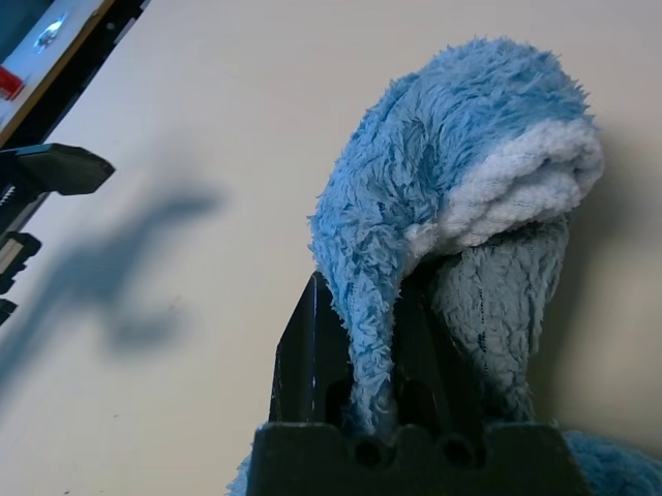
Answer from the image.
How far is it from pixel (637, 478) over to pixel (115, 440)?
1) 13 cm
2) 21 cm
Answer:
2) 21 cm
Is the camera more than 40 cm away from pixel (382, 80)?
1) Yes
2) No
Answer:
2) No
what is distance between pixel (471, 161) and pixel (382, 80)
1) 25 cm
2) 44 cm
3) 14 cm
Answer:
3) 14 cm
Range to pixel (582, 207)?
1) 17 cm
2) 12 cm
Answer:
2) 12 cm
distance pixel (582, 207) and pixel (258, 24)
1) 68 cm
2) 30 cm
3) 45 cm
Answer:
2) 30 cm
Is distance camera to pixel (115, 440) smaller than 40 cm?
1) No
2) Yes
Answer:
2) Yes
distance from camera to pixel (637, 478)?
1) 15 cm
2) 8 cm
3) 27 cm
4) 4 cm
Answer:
2) 8 cm
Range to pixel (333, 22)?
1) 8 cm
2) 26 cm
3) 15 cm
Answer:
2) 26 cm
